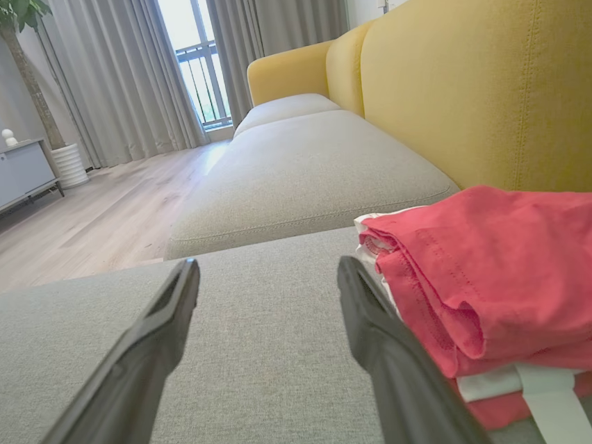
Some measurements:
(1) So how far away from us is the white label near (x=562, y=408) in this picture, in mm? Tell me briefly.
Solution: About 174 mm from the camera.
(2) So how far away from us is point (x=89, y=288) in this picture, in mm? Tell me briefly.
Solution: About 399 mm from the camera.
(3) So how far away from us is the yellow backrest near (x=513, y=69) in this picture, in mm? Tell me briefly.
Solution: About 499 mm from the camera.
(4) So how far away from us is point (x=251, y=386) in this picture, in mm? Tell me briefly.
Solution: About 218 mm from the camera.
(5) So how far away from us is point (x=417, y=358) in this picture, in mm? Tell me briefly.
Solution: About 72 mm from the camera.
